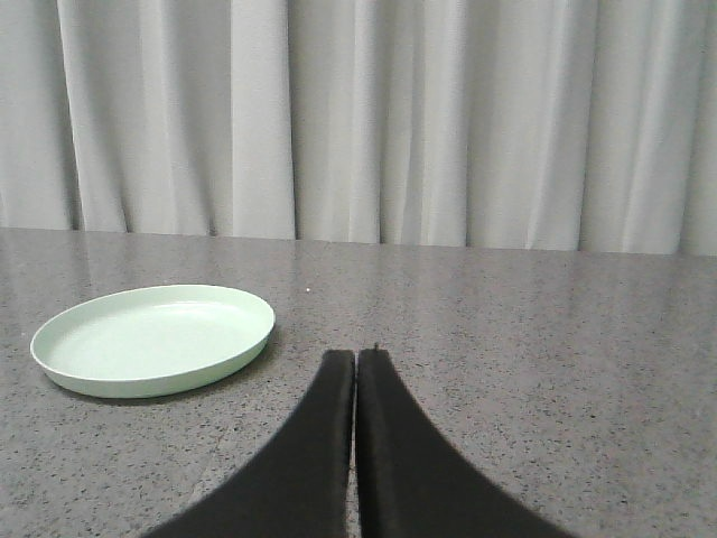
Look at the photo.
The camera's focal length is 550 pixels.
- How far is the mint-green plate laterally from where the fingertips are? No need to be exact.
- Left by 0.15 m
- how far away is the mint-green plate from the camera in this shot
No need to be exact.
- 0.44 m
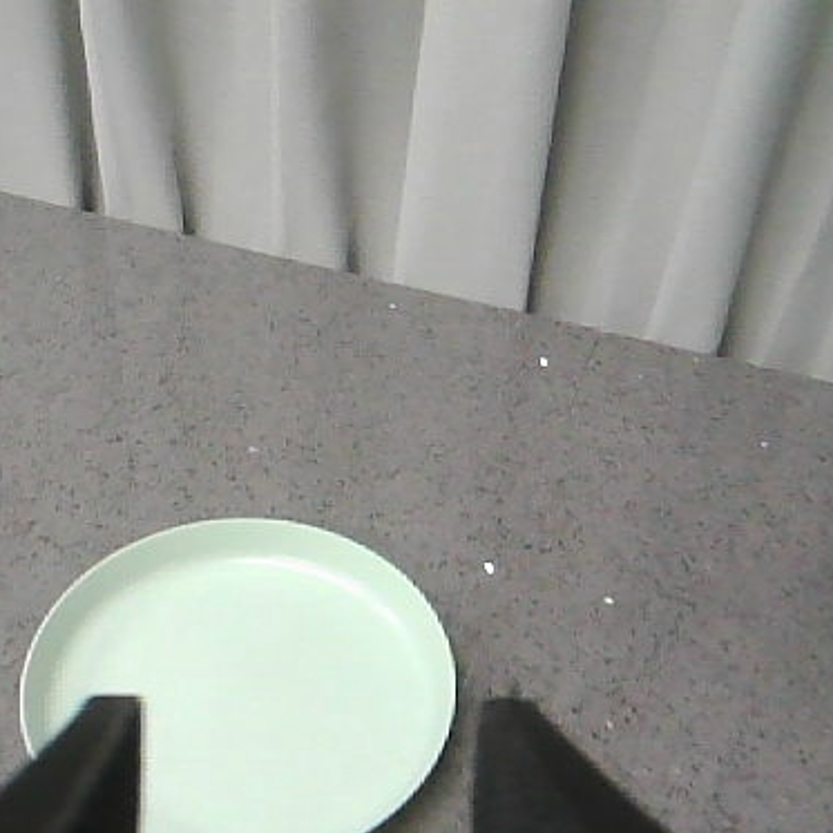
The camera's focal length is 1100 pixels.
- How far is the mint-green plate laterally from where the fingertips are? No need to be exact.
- Left by 0.01 m
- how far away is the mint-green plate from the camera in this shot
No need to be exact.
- 0.50 m
